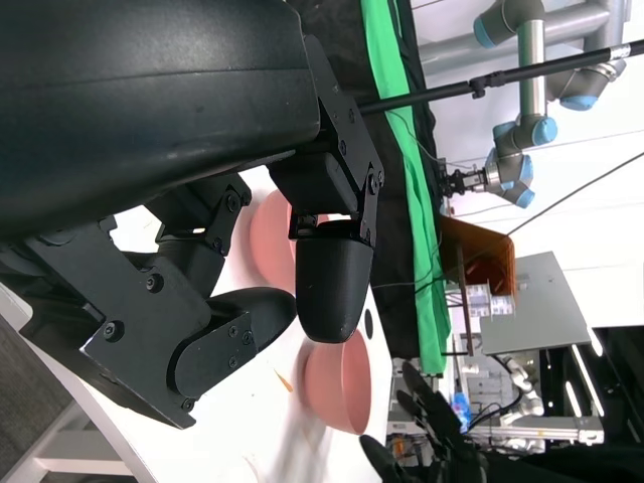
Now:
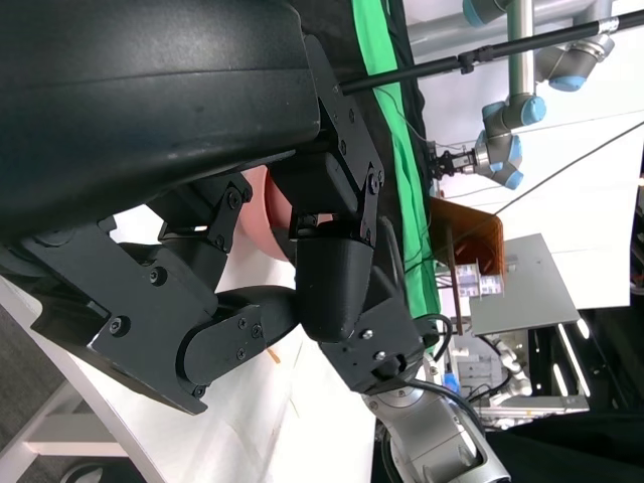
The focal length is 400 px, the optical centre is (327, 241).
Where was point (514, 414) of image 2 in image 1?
[525, 434]
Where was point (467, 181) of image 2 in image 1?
[478, 199]
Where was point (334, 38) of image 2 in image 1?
[347, 62]
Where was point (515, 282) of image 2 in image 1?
[527, 300]
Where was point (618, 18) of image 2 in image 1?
[629, 45]
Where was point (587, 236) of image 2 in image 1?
[599, 254]
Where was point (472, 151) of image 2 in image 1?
[483, 170]
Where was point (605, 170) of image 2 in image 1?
[617, 188]
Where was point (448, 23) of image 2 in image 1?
[459, 43]
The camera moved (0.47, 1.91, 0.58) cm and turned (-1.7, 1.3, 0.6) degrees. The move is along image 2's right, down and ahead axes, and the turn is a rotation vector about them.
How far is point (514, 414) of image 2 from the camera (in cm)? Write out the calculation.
In image 1: (525, 434)
Lens distortion: small
Corrected for the turn = (525, 434) rotated by (1.7, -1.3, -0.6) degrees = (513, 416)
Shift in y = 416 - 414 = 2 px, too small to triangulate
Depth ≈ 255.0 cm
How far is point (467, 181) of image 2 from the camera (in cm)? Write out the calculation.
In image 1: (478, 199)
Lens distortion: small
Corrected for the turn = (478, 199) rotated by (1.7, -1.3, -0.6) degrees = (468, 186)
Shift in y = 186 - 181 = 5 px, too small to triangulate
Depth ≈ 202.9 cm
